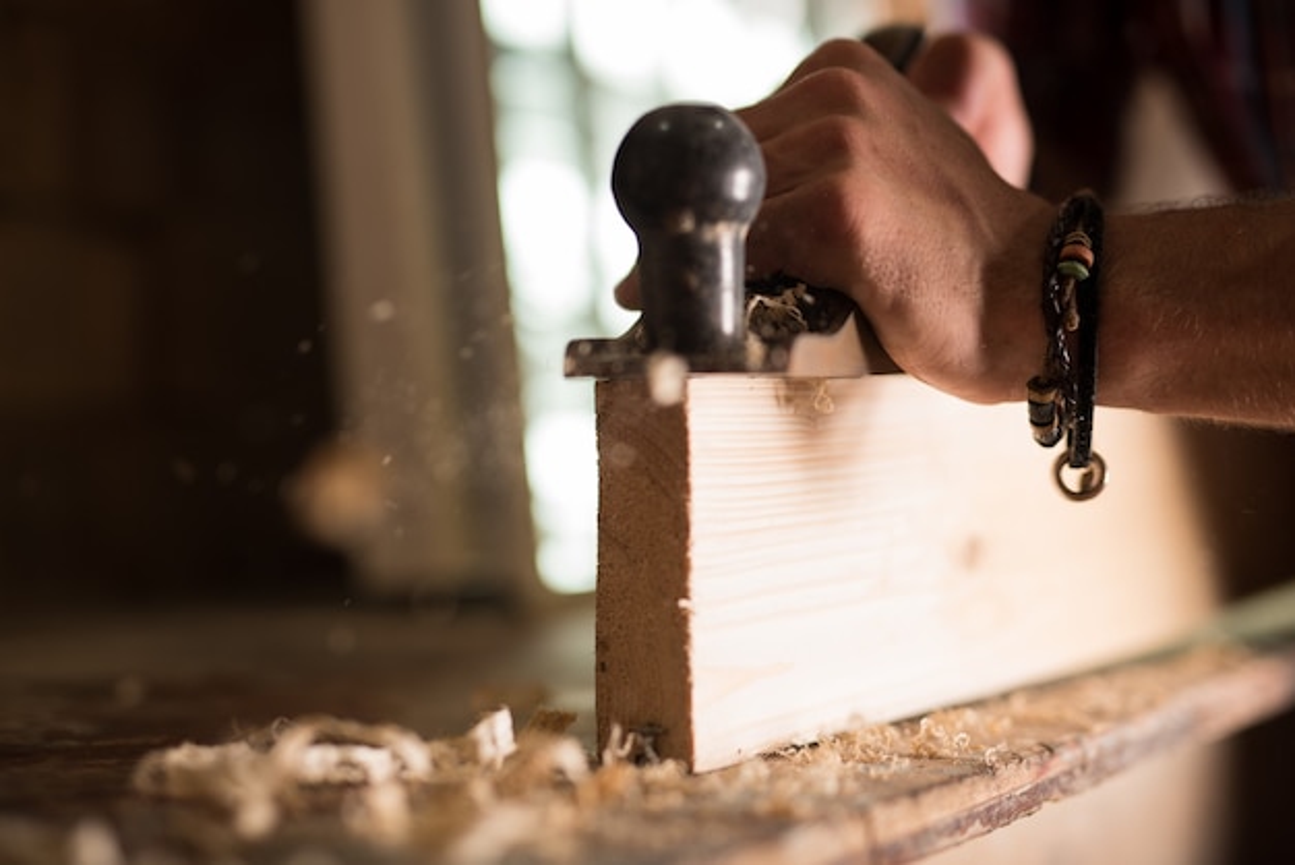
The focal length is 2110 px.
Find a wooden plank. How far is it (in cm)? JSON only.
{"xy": [865, 559], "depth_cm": 77.2}
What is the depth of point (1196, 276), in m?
0.776
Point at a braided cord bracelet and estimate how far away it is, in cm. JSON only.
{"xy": [1072, 348], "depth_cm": 77.1}
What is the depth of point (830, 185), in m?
0.737
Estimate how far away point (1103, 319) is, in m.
0.773
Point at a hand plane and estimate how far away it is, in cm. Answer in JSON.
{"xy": [706, 259], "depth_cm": 67.3}
